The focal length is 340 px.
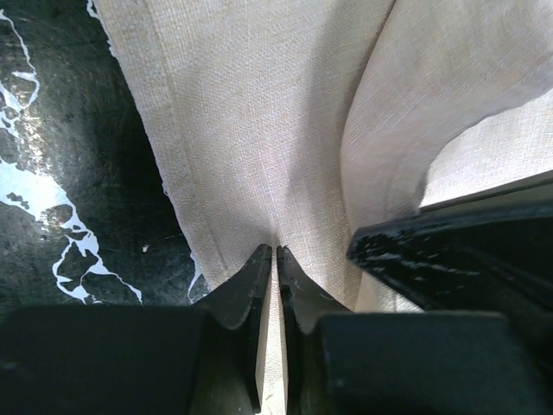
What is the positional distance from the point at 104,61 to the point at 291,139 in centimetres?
6.8

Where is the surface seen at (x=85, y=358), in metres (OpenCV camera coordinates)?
(-0.018, 0.014, 0.031)

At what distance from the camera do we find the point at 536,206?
76mm

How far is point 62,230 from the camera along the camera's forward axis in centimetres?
11.6

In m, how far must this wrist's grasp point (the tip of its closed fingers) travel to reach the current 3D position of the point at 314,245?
0.020

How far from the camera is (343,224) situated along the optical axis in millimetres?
156

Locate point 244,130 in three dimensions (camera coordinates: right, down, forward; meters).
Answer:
(-0.012, -0.030, 0.125)

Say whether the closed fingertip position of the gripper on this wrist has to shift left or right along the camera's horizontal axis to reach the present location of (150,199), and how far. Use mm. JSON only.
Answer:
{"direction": "left", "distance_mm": 45}

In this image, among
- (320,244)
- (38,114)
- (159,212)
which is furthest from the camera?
(320,244)

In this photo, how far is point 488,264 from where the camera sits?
89mm

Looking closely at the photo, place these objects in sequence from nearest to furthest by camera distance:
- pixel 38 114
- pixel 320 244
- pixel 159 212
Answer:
pixel 38 114, pixel 159 212, pixel 320 244

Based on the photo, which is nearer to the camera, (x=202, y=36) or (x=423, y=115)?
(x=202, y=36)

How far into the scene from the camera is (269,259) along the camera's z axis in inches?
5.43

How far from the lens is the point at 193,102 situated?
116 mm

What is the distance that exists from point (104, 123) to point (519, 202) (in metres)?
0.120

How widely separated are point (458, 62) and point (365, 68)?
38 millimetres

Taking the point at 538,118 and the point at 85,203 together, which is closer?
the point at 85,203

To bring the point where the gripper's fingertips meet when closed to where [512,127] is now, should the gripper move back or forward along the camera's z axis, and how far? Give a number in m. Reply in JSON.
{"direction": "forward", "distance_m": 0.020}

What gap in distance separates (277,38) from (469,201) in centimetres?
8.1

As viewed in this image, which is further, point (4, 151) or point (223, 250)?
point (223, 250)

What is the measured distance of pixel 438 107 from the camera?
0.448 feet

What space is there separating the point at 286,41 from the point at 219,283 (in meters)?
0.085

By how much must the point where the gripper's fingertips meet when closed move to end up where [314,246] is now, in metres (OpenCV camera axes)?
(0.019, -0.003, 0.007)

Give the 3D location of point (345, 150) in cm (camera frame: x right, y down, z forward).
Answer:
(2.7, -2.4, 13.7)

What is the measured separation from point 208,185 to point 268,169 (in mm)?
24

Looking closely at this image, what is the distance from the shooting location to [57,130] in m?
0.104

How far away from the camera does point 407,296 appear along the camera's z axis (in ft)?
0.358
